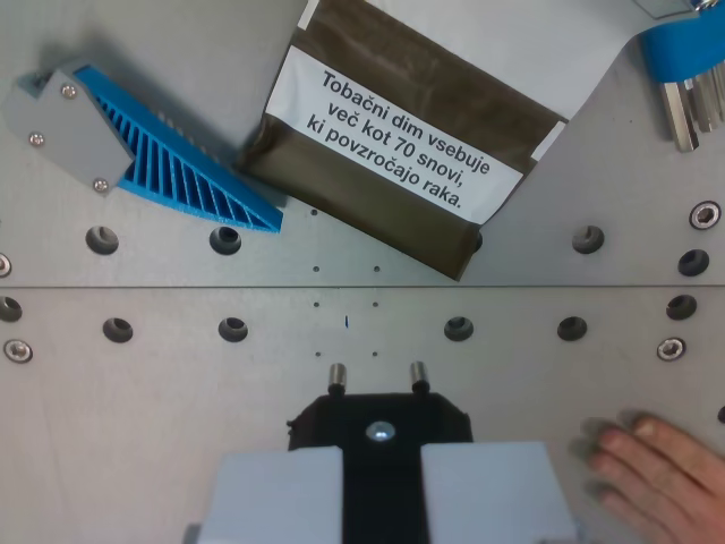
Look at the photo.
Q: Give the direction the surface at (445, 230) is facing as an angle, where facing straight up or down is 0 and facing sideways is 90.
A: about 5°
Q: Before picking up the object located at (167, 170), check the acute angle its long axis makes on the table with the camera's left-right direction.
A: about 41°
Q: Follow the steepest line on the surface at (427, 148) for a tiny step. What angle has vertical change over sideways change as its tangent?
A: about 16°
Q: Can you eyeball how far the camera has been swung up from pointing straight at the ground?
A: about 26°
